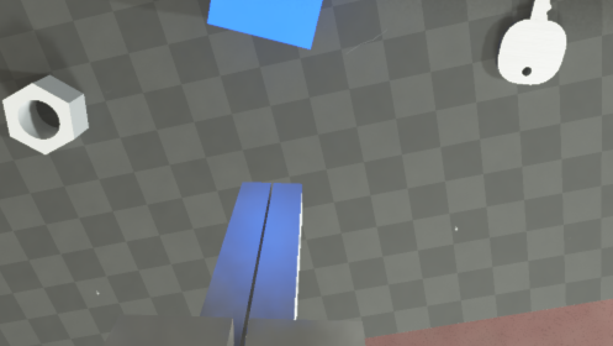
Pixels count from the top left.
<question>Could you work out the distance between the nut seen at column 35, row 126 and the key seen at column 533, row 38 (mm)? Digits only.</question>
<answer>202</answer>
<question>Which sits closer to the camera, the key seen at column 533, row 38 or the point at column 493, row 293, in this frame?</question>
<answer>key seen at column 533, row 38</answer>
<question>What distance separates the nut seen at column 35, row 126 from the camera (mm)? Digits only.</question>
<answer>204</answer>
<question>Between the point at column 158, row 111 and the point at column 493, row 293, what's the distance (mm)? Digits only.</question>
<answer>179</answer>
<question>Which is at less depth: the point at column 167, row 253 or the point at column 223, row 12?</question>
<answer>point at column 223, row 12</answer>
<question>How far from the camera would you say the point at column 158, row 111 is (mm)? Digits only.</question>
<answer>207</answer>
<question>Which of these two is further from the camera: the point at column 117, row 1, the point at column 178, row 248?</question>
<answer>point at column 178, row 248</answer>
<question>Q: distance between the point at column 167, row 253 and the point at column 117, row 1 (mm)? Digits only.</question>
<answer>115</answer>
